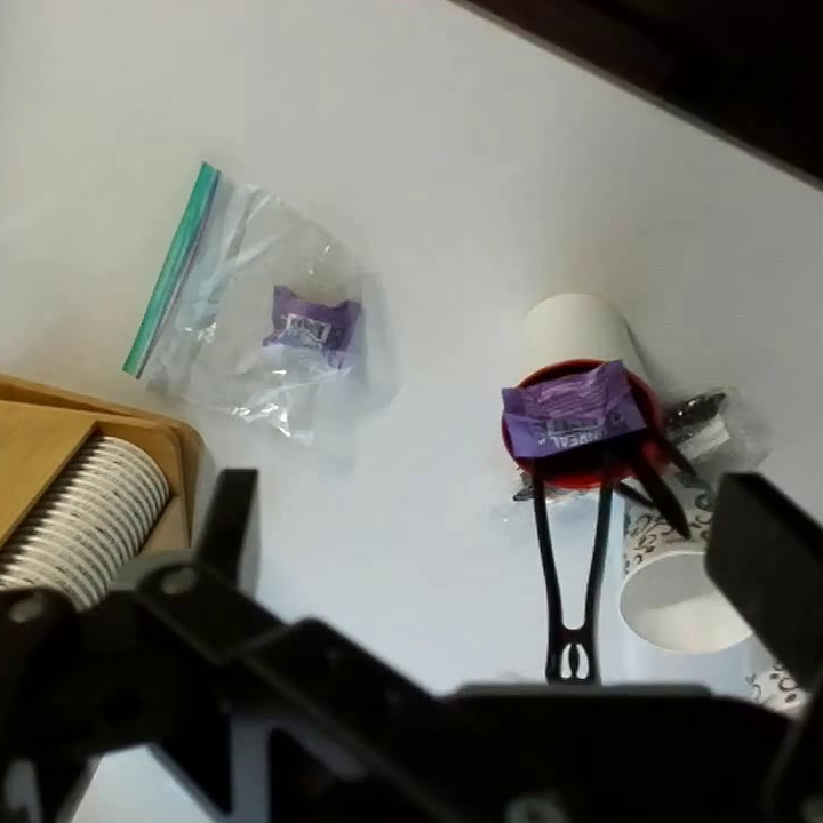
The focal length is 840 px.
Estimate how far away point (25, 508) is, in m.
0.555
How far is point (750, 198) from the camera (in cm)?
49.7
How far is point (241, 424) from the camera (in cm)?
66.3
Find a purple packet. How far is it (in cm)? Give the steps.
Location: (574, 409)
Edges: (505, 427), (631, 395)
Apparent span = √((631 - 505)² + (427 - 395)²) = 130 px
Actual span ≈ 7.0 cm
Distance from the camera = focal length × actual span / apparent span = 840 × 7.0 / 130 = 45.2 cm
